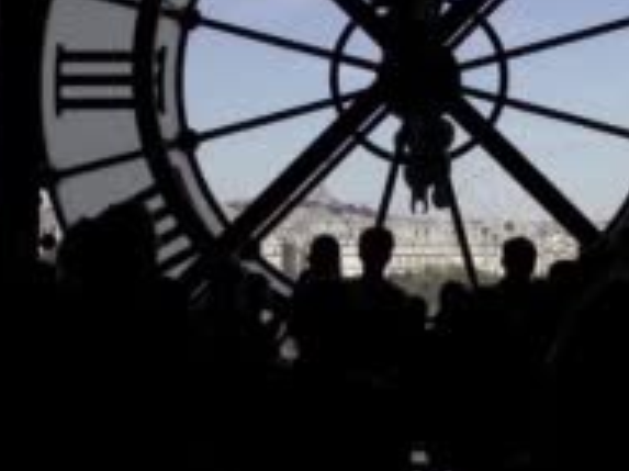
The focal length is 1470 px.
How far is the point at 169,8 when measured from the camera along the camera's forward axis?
3997 mm

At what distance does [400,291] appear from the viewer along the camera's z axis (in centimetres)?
299

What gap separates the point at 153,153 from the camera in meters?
3.99

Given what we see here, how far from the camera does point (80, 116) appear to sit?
4.00 metres
